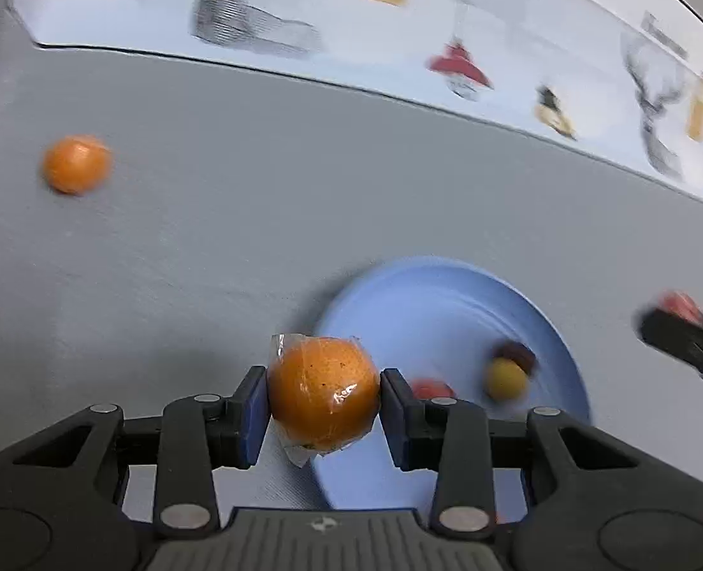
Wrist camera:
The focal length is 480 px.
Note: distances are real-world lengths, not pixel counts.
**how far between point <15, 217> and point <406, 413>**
25.2 cm.

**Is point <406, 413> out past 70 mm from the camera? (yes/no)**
Yes.

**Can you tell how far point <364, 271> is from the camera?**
30.5 cm.

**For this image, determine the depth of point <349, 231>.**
31.7 cm.

